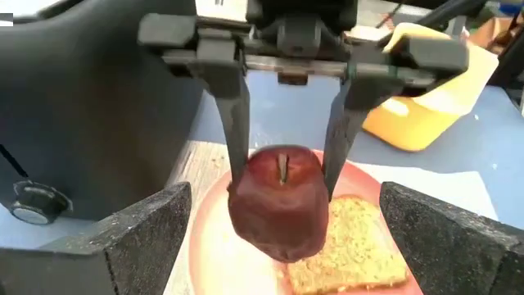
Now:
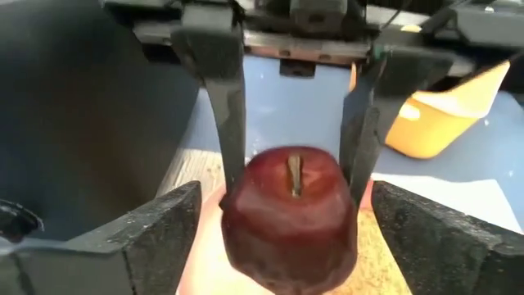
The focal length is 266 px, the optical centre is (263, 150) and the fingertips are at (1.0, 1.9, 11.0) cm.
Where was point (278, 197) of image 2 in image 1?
[269, 184]
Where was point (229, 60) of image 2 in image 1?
[232, 82]
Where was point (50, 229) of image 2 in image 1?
[77, 209]
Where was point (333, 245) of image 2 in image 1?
[307, 219]
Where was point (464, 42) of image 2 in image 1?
[416, 65]
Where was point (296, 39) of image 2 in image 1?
[287, 60]
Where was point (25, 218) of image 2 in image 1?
[58, 200]
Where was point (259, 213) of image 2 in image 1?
[254, 196]
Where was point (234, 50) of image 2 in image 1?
[236, 75]
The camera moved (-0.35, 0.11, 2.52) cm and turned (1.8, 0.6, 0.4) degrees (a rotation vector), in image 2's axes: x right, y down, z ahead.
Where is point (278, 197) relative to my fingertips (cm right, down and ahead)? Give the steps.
Same point in image 1: (269, 184)
Lens distortion: small
With the camera's turn undone = (269, 184) rotated by (-1.8, -0.6, -0.4) degrees = (267, 192)
Shift in x = 267 - 278 = -11 px
Pixels from centre = 267 - 263 = 4 px
Depth = (focal length * move right - pixels from centre * move ahead) / shift = (266 * (-0.35) - 4 * 2.52) / (-11) = (-93.1 - 10.08) / (-11) = -103.18 / (-11) = 9.4 cm
Right of the camera = (x - centre x) * depth / focal length = (278 - 263) * 9.4 / 266 = 0.5 cm
Down from the camera = (y - centre y) * depth / focal length = (197 - 150) * 9.4 / 266 = 1.7 cm
Offset = (right, down, depth) - fingertips = (0.5, 1.7, 9.4) - (1.0, 1.9, 11.0) = (-0.5, -0.2, -1.6) cm
If I closed now, would that point be between the fingertips? yes
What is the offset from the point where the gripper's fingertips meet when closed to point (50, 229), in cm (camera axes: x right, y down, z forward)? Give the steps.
Same point in image 1: (77, 209)
Lens distortion: small
With the camera's turn undone = (77, 209) rotated by (-1.8, -0.6, -0.4) degrees = (72, 220)
Shift in x = 72 - 50 = 22 px
Pixels from centre = 72 - 263 = -191 px
Depth = (focal length * move right - pixels from centre * move ahead) / shift = (266 * (-0.35) - (-191) * 2.52) / 22 = (-93.1 - (-481.32)) / 22 = 388.22 / 22 = 17.6 cm
Right of the camera ~ -14.3 cm
Down from the camera ~ 5.3 cm
Offset = (right, down, depth) - fingertips = (-14.3, 5.3, 17.6) - (1.0, 1.9, 11.0) = (-15.3, 3.4, 6.6) cm
If I closed now, would that point be between the fingertips? no
